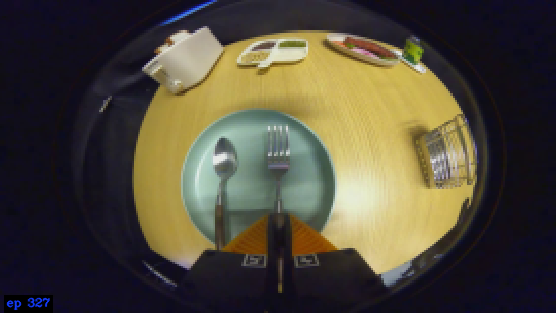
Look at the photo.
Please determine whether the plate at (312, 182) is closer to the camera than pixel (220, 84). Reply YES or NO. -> YES
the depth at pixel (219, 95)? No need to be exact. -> 23 centimetres
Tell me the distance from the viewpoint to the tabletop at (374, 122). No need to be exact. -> 17 centimetres
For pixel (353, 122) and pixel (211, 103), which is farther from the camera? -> pixel (211, 103)
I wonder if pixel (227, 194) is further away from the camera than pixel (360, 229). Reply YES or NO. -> YES
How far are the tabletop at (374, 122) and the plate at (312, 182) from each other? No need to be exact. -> 13 centimetres
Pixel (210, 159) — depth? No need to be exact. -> 19 centimetres
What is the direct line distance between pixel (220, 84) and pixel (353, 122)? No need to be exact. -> 27 centimetres
